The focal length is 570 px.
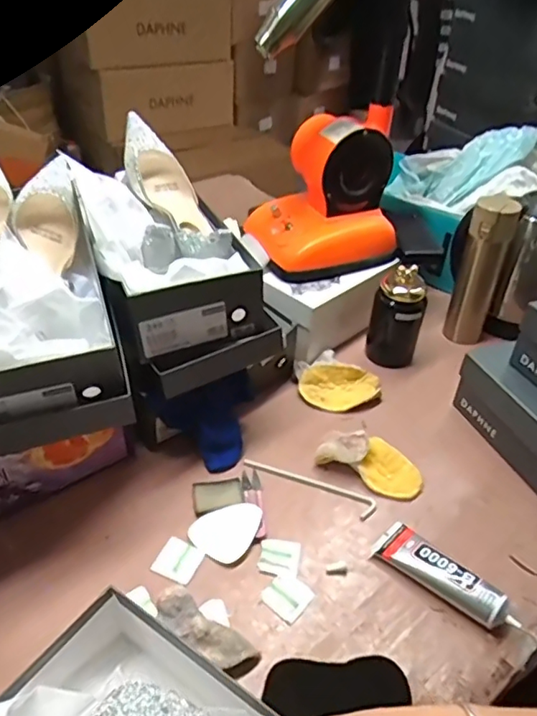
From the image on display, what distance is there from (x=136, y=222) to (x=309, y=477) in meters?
0.382

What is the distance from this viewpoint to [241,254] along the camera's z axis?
0.685 m

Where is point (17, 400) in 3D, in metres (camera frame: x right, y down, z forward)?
(-0.235, 0.040, 0.536)

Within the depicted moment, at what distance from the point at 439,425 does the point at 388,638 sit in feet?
1.081

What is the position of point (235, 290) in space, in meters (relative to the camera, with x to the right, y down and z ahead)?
(-0.037, -0.077, 0.653)

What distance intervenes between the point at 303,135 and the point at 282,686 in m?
0.729

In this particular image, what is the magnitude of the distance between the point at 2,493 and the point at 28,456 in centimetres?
5.1

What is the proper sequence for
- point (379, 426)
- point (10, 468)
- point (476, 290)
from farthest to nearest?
1. point (476, 290)
2. point (379, 426)
3. point (10, 468)

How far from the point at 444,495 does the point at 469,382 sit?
0.168m

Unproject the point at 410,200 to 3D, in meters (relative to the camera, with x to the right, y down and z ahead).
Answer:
(0.258, -0.287, 1.041)

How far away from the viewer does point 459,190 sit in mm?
1010

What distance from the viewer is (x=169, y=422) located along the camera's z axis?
71.4 cm

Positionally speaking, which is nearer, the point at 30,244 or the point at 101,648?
the point at 101,648

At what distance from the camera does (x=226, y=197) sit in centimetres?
136.2

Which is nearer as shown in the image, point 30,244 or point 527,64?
point 30,244

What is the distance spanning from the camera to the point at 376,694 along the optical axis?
0.496 m

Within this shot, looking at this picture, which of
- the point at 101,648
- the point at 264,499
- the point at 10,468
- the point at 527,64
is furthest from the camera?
the point at 527,64

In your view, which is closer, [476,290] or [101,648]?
[101,648]

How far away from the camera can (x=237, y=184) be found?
1383mm

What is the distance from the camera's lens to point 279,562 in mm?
628

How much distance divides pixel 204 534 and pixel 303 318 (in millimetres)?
343

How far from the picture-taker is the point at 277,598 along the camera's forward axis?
599 millimetres

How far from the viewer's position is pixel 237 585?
608 mm
